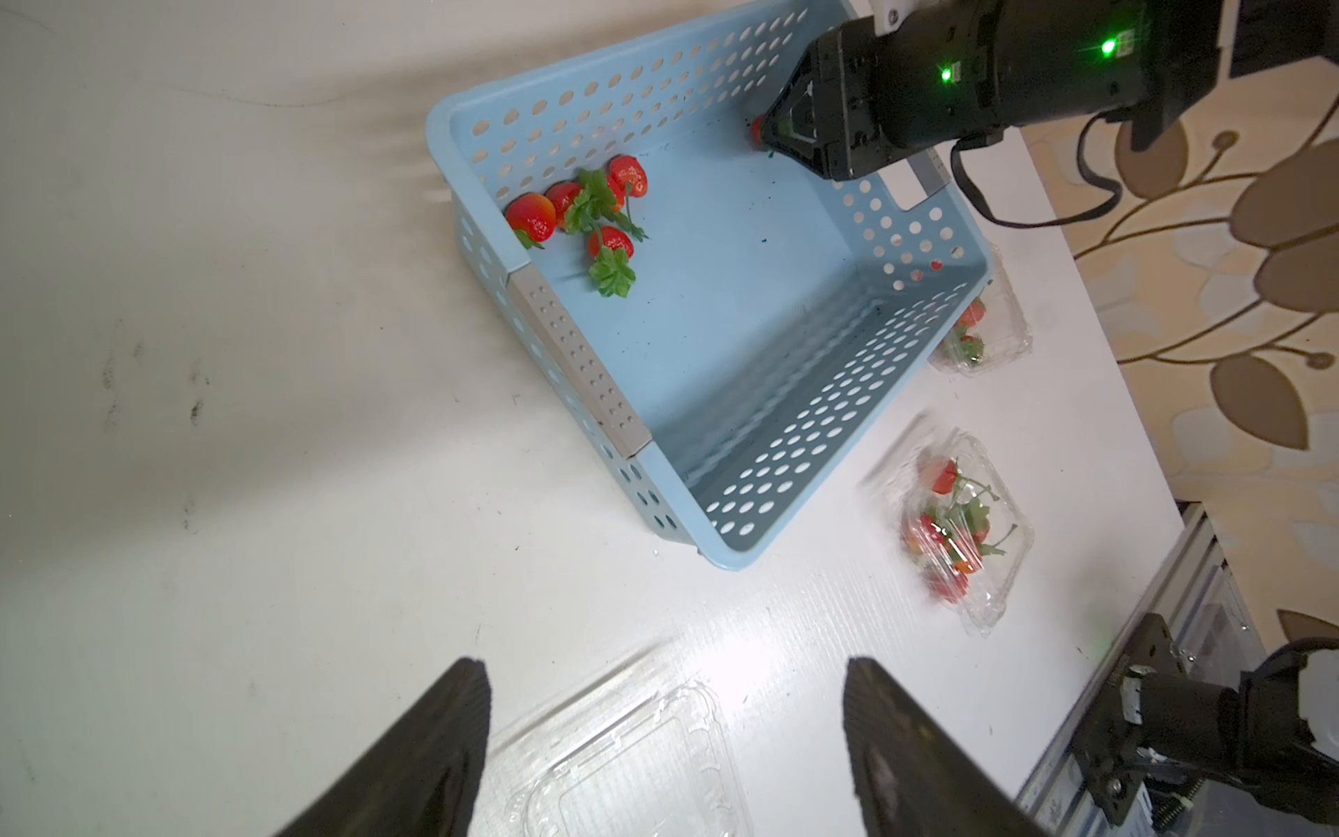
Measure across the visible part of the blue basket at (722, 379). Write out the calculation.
Actual size: about 20.7 cm
Opposite edges: (608, 49), (843, 453)
Apparent size = sqrt((843 - 608)^2 + (453 - 49)^2) = 467 px
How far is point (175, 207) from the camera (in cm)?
20.1
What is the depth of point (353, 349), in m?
0.219
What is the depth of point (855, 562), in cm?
32.3
